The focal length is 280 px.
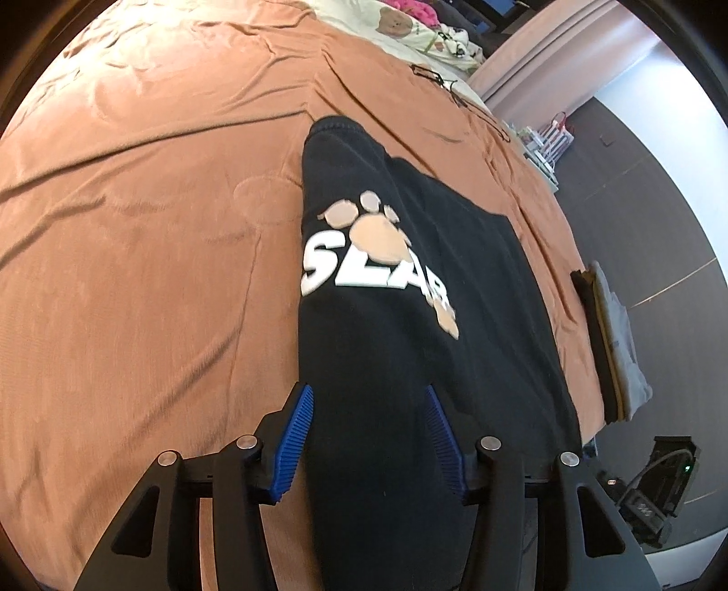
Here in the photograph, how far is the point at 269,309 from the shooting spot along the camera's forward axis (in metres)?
0.145

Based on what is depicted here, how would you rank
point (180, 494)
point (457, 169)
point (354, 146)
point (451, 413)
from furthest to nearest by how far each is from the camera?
point (457, 169) > point (354, 146) > point (451, 413) > point (180, 494)

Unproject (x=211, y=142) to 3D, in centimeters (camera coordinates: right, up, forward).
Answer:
(-12.6, 14.2, 17.2)

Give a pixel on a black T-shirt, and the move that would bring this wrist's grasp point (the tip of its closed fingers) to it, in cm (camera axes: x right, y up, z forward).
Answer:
(409, 282), offset (2.3, 5.2, 1.0)

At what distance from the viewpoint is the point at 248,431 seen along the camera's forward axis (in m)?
0.116

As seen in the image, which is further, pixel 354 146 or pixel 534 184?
pixel 534 184

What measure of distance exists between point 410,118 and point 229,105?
292mm

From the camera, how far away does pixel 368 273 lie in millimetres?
139

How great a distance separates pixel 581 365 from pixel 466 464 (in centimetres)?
43.9

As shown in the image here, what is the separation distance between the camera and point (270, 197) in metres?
0.181

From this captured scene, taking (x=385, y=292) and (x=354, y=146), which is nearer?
(x=385, y=292)

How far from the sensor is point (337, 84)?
31.8 cm

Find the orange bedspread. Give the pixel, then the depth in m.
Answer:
(136, 227), 0.114 m

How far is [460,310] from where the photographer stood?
0.193 m

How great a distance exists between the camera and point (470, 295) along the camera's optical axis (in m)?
0.208

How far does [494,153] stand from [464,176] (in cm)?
24.5

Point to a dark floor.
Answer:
[659, 191]

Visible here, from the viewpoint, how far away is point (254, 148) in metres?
0.193

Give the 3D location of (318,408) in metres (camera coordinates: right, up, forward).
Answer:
(-0.021, -0.042, 0.121)

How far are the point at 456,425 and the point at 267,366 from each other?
94 mm
